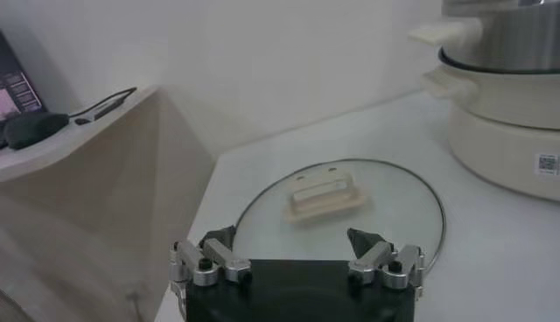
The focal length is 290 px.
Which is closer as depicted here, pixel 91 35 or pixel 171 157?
pixel 91 35

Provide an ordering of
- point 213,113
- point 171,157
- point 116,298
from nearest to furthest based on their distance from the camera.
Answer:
point 213,113, point 171,157, point 116,298

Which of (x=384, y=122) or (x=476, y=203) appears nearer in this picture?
(x=476, y=203)

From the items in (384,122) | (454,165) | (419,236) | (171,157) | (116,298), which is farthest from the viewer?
(116,298)

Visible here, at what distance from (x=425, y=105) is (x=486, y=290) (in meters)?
0.406

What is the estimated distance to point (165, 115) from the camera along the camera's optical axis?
672mm

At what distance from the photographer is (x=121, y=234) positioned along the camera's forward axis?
85.4 cm

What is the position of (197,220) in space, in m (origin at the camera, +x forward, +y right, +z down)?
(0.492, -0.144, 0.099)

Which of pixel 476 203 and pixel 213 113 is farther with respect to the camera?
pixel 213 113

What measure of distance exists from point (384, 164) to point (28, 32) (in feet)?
2.445

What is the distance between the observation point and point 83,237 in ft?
2.830

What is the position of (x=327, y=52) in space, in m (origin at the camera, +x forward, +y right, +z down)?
(0.603, 0.097, -0.229)

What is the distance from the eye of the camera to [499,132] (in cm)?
30.7

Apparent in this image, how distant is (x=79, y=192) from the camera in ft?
2.560

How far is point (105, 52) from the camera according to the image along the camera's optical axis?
0.603m

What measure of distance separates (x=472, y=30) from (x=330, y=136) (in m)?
0.340

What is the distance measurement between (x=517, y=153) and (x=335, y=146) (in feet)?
0.961

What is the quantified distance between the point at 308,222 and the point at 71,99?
0.623 m

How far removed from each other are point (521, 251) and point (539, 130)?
118 mm

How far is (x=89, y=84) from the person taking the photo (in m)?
0.637

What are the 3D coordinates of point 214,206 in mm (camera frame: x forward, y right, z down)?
(509, -118, 77)

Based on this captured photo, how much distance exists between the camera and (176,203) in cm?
79.6

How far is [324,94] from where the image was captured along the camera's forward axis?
2.119ft
